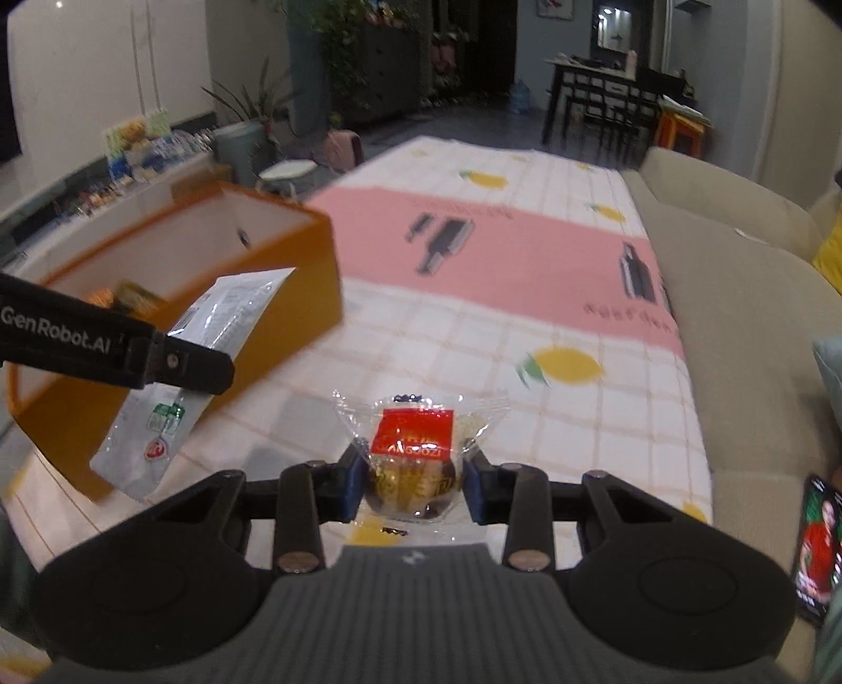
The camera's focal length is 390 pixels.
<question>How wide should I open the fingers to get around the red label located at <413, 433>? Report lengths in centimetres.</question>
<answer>2.3 cm</answer>
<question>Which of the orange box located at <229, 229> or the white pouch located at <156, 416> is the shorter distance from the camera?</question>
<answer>The white pouch</answer>
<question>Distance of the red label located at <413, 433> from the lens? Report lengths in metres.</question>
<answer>0.118 m</answer>
